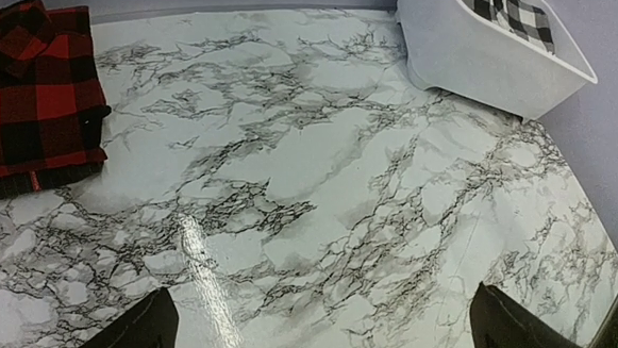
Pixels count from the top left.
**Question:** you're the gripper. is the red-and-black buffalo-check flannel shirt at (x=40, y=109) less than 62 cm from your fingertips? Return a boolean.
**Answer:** True

